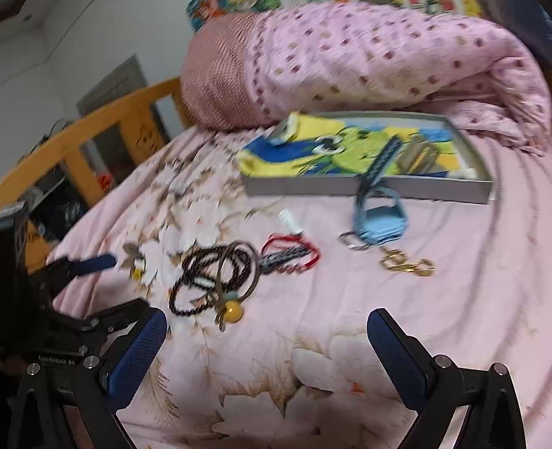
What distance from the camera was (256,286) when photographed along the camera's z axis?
0.711 feet

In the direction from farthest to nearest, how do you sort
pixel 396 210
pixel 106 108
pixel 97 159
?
1. pixel 97 159
2. pixel 106 108
3. pixel 396 210

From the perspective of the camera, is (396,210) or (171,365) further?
(396,210)

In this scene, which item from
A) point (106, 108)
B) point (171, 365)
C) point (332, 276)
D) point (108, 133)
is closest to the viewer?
point (171, 365)

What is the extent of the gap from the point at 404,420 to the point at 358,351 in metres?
0.064

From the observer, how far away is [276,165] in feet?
1.293

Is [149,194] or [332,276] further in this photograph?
[149,194]

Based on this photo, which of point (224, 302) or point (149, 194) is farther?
point (149, 194)

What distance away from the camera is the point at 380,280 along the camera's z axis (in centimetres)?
19.1

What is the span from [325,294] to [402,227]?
105mm

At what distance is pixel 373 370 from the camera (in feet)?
0.439

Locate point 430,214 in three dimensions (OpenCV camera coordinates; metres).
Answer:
(0.173, -0.014, 0.231)

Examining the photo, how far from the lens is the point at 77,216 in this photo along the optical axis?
1.466m

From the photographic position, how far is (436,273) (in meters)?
0.176

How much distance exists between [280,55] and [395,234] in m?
0.449

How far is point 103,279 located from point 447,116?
2.270 feet

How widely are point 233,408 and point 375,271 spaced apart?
0.163 m

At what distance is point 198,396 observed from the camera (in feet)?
0.459

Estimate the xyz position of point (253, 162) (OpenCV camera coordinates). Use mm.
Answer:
(-34, -96, 364)

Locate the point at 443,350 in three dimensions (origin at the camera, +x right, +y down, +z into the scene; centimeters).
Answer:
(12.3, 8.8, 12.5)

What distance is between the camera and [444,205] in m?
0.234

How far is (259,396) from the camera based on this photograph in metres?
0.136

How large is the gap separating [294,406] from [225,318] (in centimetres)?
9.3
